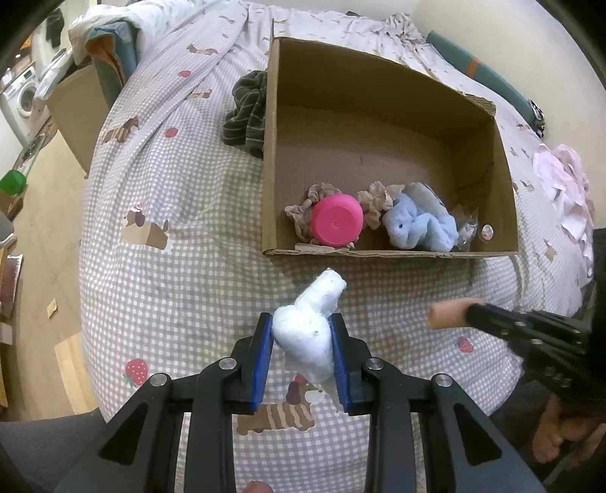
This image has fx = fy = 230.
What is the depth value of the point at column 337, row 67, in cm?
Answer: 16.7 centimeters.
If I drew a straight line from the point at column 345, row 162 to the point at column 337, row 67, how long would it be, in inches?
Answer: 4.3 inches.
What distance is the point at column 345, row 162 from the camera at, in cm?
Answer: 24.5 centimeters.
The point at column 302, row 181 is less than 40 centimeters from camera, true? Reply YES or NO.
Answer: YES.
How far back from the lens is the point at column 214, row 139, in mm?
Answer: 267 millimeters.
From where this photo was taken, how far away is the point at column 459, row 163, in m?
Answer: 0.268 meters.
